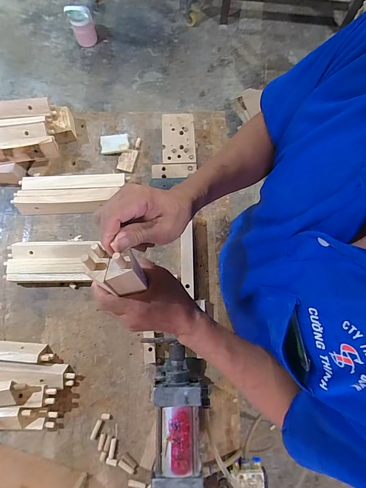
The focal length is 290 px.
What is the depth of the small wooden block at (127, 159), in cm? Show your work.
Edge pixels: (131, 149), (124, 172)
Physical span ≈ 6.4 cm
Apparent span = √((131 - 124)² + (172 - 149)²) = 24 px
Distance = focal length · physical span / apparent span = 290 · 6.4 / 24 = 77.3 cm
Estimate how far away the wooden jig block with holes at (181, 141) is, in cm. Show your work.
Edge pixels: (178, 113), (178, 163)
Physical span ≈ 12.5 cm
Apparent span = 163 - 113 = 50 px
Distance = focal length · physical span / apparent span = 290 · 12.5 / 50 = 72.5 cm
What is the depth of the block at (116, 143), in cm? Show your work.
Edge pixels: (100, 146), (129, 143)
Physical span ≈ 7.8 cm
Apparent span = √((129 - 100)² + (146 - 143)²) = 29 px
Distance = focal length · physical span / apparent span = 290 · 7.8 / 29 = 78.0 cm
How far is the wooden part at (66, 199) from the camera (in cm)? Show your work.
Edge pixels: (14, 195), (117, 192)
Physical span ≈ 25.5 cm
Apparent span = √((117 - 14)² + (195 - 192)²) = 103 px
Distance = focal length · physical span / apparent span = 290 · 25.5 / 103 = 71.8 cm
